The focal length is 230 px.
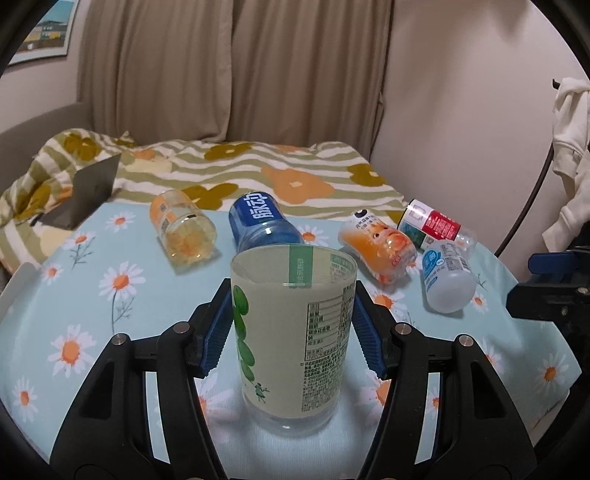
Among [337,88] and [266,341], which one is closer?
[266,341]

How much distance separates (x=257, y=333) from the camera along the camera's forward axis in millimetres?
82

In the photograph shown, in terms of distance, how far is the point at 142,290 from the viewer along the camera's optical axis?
19.0 cm

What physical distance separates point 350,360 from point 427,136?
1.088m

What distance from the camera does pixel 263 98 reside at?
4.206ft

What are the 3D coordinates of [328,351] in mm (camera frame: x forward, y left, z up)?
(85, -15, -53)

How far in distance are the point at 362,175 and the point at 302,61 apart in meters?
0.849

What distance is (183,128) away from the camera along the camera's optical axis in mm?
1244

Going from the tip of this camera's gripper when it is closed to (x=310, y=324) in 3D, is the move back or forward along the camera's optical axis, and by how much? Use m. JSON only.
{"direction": "back", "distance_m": 0.052}

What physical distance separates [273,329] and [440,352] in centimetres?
6.5

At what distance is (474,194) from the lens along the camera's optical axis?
2.123ft

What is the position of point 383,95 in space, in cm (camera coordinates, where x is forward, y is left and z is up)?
(123.2, -59.0, 85.9)

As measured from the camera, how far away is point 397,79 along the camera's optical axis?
1058mm

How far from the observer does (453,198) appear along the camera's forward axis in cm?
75.6

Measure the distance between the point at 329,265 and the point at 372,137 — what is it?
58.72 inches

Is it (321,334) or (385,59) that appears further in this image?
(385,59)

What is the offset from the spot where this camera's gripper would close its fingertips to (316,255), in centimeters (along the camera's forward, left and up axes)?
(-0.6, -1.3, 1.9)

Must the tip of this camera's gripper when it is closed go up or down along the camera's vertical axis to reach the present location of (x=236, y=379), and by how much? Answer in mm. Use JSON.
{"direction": "down", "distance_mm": 82}

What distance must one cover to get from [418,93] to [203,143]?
4.071 feet

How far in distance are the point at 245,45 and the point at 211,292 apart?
1415mm

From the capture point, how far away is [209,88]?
3.694 feet

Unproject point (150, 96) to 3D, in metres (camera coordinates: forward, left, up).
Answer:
(1.119, 0.961, 0.872)

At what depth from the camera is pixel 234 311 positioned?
9.2cm

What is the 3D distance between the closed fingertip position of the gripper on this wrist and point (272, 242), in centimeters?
8.1

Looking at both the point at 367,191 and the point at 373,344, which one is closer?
the point at 373,344

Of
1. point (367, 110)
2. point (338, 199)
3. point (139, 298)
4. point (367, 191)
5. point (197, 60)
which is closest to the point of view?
point (139, 298)

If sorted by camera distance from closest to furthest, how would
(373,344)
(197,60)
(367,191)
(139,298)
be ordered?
1. (373,344)
2. (139,298)
3. (367,191)
4. (197,60)
